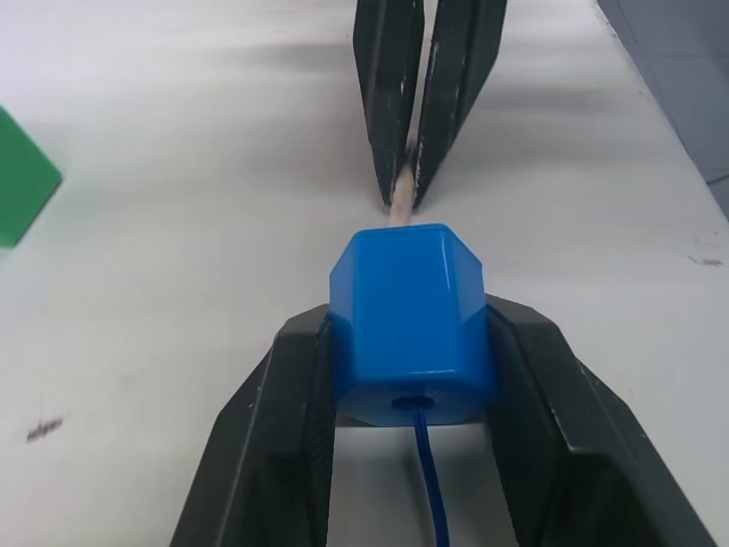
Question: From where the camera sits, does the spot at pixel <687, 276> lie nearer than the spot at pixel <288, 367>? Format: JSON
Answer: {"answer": false}

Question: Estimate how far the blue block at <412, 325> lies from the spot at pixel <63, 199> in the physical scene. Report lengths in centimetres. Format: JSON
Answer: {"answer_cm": 12.7}

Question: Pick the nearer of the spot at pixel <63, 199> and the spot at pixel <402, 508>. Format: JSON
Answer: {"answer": "spot at pixel <402, 508>"}

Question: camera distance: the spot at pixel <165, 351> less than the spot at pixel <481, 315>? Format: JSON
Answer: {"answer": false}

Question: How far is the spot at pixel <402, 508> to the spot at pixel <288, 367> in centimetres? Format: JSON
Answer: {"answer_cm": 3.9}

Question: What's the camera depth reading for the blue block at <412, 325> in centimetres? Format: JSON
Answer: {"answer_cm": 7.6}

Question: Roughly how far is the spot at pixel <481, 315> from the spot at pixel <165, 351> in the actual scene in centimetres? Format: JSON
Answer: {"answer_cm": 7.4}

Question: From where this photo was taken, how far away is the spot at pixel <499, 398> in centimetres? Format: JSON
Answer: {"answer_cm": 7.7}

